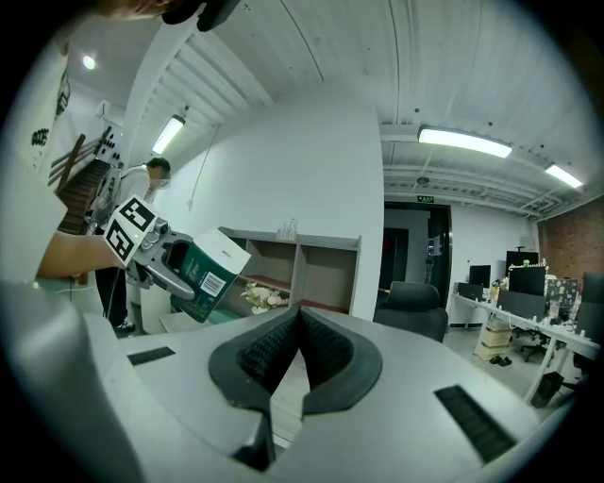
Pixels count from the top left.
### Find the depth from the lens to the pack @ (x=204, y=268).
roughly 18.0 cm

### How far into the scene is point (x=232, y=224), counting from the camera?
roughly 105.4 cm

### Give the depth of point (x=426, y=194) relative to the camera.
roughly 224.8 cm

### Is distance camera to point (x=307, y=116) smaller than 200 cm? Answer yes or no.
yes

